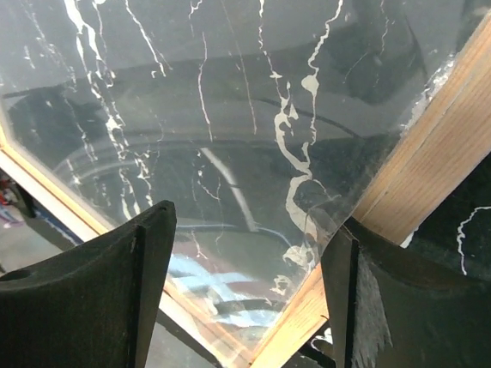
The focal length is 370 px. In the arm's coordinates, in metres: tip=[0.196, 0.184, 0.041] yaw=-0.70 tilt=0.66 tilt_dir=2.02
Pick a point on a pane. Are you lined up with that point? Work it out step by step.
Pane: at (215, 81)
Spot straight below the gripper: (283, 173)
Error right in the picture ≈ -0.036 m
Error up in the picture ≈ 0.036 m
Picture right, in the arm's axes = (cos(yaw), sin(yaw)) = (cos(-0.70), sin(-0.70)) = (0.765, -0.644)
Picture up, in the arm's axes = (-sin(yaw), cos(yaw)) = (0.644, 0.765)
Move = error right × picture right + error up × picture up = -0.036 × (0.765, -0.644) + 0.036 × (0.644, 0.765) = (-0.004, 0.051) m
Goal = tip + move = (0.196, 0.184) + (-0.004, 0.051) = (0.192, 0.235) m
Length of the move = √((-0.004)² + 0.051²) = 0.051 m
Lined up (within 0.02 m)? 0.051 ≥ 0.02, so no
